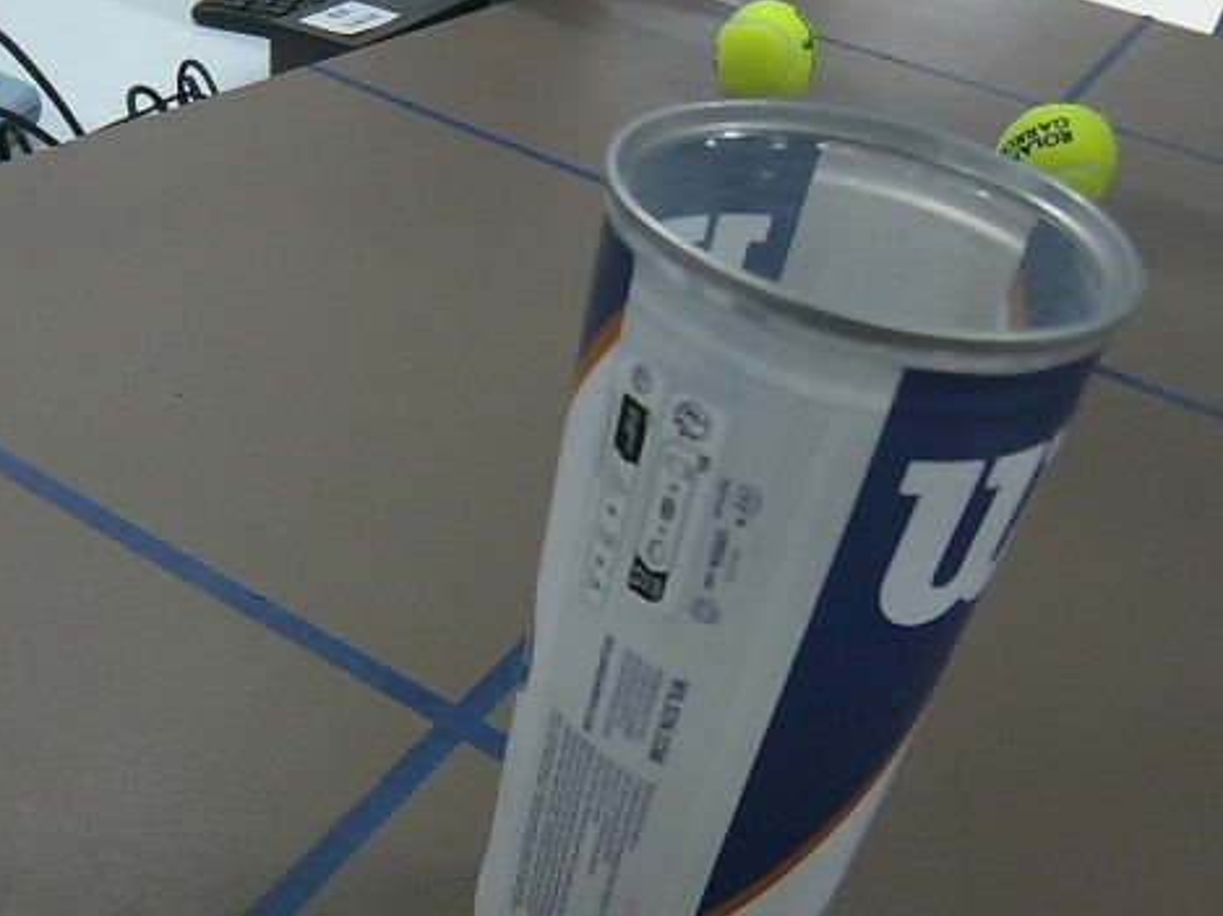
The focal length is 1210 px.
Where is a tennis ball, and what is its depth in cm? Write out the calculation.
Location: (767, 45)
Endpoints: (718, 46), (814, 46)
Span in the image = 814 - 718 = 96 px
True span ~ 6.3 cm
Distance = focal length * true span / span in the image = 1210 * 6.3 / 96 = 79.4 cm
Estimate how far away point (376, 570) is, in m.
0.417
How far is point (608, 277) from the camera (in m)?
0.172
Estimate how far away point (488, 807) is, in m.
0.346
